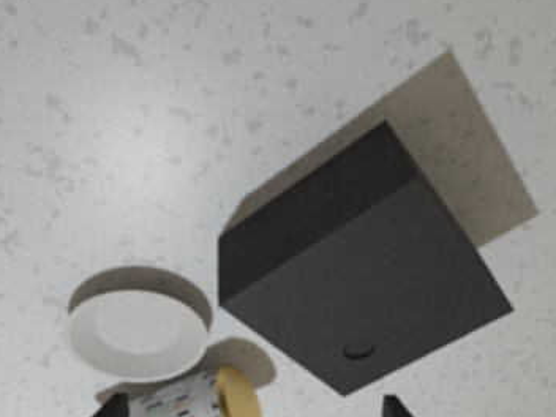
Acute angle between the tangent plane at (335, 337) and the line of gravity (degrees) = 89
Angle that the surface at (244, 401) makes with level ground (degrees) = 90
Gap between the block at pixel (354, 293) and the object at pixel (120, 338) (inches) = 1.7
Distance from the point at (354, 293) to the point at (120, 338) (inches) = 7.1
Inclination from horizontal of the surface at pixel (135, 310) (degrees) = 0
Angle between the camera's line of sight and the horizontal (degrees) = 54
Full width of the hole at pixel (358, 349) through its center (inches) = 0.8
